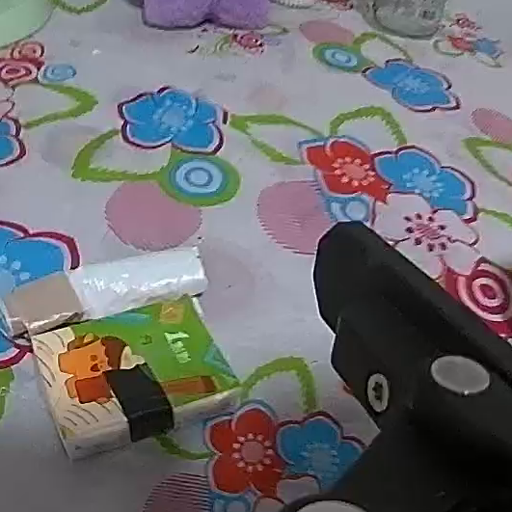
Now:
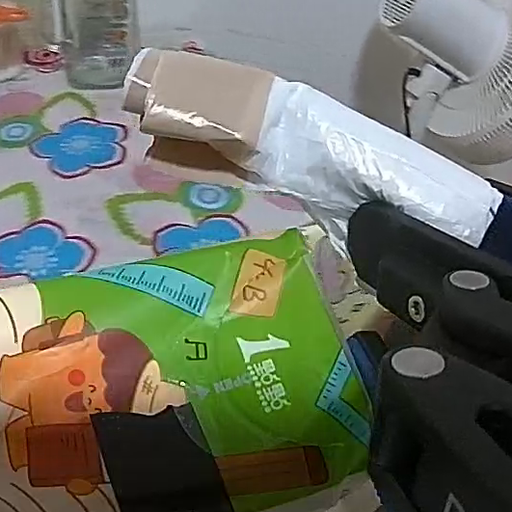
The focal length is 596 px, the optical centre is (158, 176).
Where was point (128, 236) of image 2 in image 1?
[495, 176]
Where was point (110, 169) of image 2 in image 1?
[452, 112]
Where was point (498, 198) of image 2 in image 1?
moved
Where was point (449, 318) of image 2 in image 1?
on the gripper
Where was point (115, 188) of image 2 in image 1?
[464, 130]
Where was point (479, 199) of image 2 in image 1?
moved
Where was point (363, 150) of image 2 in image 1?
moved
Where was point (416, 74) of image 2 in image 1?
out of view
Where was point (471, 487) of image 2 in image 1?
on the gripper
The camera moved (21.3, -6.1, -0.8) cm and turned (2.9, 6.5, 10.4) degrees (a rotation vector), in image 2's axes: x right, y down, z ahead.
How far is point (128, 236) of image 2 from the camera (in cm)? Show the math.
Same point in image 1: (495, 176)
Lens distortion: too large to triangulate
Depth by eye ~ 40.8 cm
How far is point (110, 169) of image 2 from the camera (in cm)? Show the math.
Same point in image 1: (452, 112)
Lens distortion: too large to triangulate
Depth by eye ~ 47.4 cm
